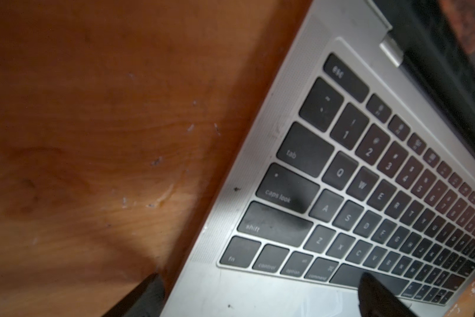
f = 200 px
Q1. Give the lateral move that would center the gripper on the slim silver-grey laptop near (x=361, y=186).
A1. Right by 2.3in

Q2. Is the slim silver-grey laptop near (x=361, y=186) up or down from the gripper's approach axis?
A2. Up

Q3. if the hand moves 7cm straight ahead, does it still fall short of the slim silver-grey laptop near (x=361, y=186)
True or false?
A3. False

